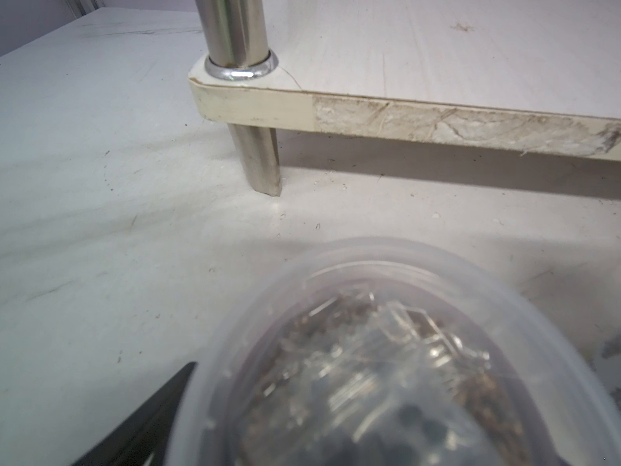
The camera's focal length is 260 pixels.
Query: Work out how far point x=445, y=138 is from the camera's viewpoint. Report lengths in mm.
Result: 102 mm
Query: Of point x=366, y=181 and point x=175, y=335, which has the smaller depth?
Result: Point x=175, y=335
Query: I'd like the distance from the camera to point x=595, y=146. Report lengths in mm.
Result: 94 mm
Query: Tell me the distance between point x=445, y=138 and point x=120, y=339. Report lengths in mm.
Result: 153 mm
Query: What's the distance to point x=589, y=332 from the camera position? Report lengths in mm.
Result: 108 mm
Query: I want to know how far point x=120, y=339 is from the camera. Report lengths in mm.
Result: 113 mm
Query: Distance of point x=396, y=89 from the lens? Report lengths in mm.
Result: 100 mm
